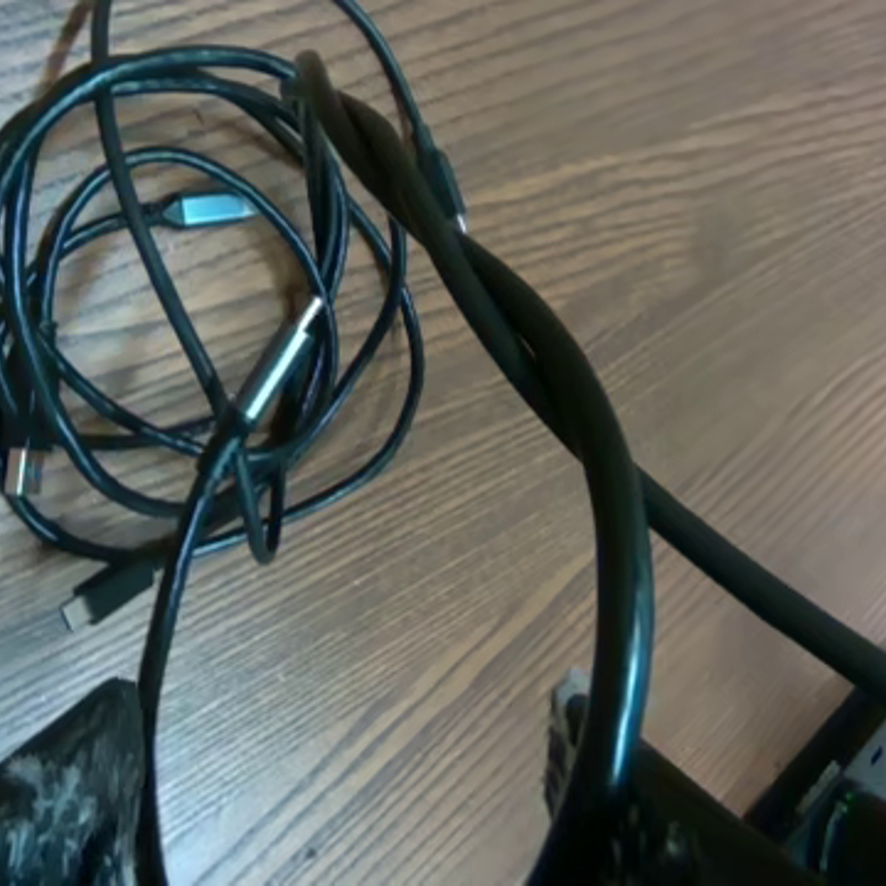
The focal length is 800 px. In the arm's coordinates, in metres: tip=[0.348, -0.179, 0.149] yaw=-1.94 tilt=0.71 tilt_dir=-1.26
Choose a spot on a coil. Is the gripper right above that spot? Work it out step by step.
Coil: pixel (50, 367)
Spot straight below the gripper: (46, 545)
Gap right in the image ≈ 0.000 m
Gap up in the image ≈ 0.050 m
Image right, in the arm's axes = (cos(yaw), sin(yaw)) = (cos(-1.94), sin(-1.94)) = (-0.361, -0.933)
Image up, in the arm's axes = (-sin(yaw), cos(yaw)) = (0.933, -0.361)
Move = gap right × image right + gap up × image up = 0.000 × (-0.361, -0.933) + 0.050 × (0.933, -0.361) = (0.047, -0.018) m
Target = tip + move = (0.348, -0.179) + (0.047, -0.018) = (0.395, -0.197) m
Length of the move = √(0.047² + (-0.018)²) = 0.050 m
Lined up (within 0.02 m)? 0.050 ≥ 0.02, so no
